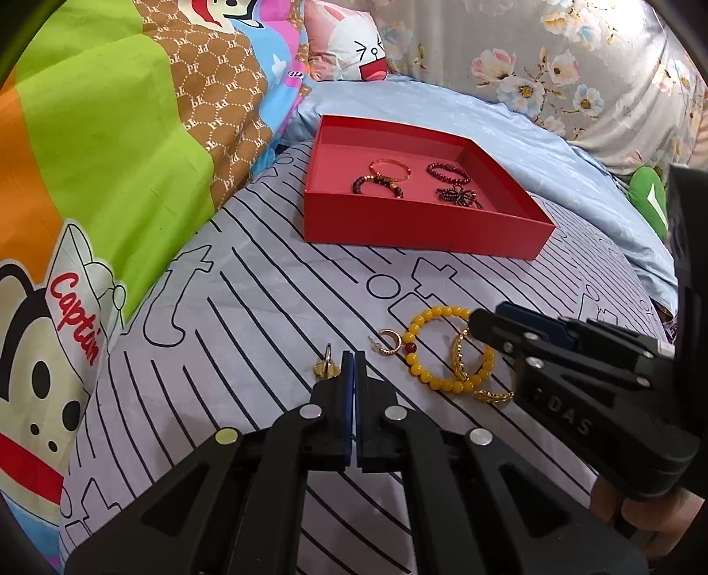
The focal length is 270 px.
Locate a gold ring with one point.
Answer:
(326, 366)

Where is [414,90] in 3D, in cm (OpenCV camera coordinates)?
(20.7, -66.7, 72.9)

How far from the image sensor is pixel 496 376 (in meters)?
0.162

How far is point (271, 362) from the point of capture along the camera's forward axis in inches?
5.96

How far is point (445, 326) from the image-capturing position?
184mm

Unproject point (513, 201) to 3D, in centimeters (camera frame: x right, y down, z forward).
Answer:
(19.5, -10.6, 28.0)

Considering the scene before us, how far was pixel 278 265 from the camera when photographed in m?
0.201

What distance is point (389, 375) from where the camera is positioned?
6.17 inches

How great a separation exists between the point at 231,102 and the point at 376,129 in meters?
0.216

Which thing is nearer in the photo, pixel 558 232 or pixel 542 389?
pixel 542 389

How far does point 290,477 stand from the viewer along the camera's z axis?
5.1cm

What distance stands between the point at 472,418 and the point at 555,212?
402mm

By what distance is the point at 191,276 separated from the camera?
181mm

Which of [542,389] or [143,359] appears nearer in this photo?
[542,389]

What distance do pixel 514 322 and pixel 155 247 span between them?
25.8 cm

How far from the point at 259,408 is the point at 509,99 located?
134.0 centimetres

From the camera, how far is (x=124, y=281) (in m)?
0.159

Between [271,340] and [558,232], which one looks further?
[558,232]
